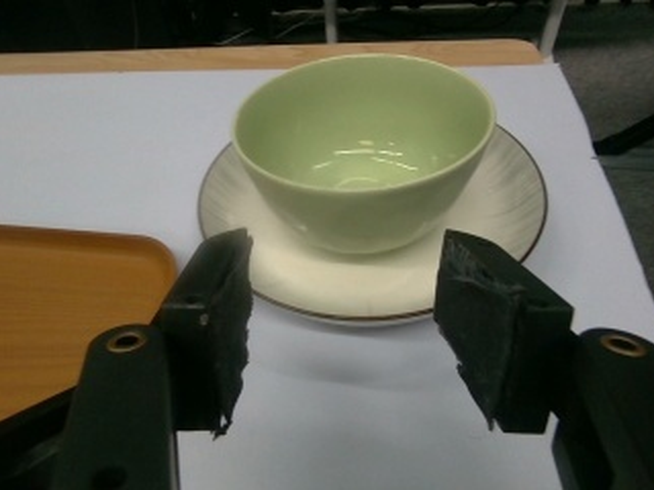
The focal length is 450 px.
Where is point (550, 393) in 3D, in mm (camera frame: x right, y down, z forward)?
(36, 24, 74)

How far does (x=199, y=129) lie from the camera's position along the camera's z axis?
349 mm

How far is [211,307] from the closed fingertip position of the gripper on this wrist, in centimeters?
4.7

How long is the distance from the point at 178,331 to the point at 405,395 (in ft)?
0.477

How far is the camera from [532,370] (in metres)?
0.073

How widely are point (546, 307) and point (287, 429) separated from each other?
143 millimetres

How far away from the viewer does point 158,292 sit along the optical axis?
237mm

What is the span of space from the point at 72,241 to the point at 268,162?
5.24 inches

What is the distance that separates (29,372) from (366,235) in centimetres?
17.7

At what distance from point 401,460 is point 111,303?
167 mm

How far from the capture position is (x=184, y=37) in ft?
5.084

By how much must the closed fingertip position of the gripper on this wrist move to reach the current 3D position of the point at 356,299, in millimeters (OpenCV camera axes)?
(12, 20, 108)

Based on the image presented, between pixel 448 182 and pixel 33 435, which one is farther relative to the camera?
pixel 448 182

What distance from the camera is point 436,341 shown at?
0.210 m

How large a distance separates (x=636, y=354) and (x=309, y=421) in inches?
5.72

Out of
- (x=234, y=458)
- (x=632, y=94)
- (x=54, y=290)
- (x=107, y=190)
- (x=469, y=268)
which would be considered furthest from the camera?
(x=632, y=94)

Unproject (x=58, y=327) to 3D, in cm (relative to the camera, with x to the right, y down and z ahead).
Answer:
(-14.3, 4.4, 22.6)

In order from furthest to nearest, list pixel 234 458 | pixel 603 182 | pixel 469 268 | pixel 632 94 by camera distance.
pixel 632 94
pixel 603 182
pixel 234 458
pixel 469 268

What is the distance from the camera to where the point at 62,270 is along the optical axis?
0.831 ft

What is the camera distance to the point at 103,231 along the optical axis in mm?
276

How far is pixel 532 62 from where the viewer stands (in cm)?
41.9

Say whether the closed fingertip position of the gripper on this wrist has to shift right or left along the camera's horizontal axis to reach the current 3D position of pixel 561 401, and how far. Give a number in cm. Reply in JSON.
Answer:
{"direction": "right", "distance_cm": 3.5}

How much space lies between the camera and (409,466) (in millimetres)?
174

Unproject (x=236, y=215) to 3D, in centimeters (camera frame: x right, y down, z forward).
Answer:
(-5.4, -1.7, 25.8)

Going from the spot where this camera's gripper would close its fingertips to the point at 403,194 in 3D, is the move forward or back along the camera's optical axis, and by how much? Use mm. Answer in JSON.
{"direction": "forward", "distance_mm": 64}

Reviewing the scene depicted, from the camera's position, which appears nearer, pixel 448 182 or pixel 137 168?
pixel 448 182
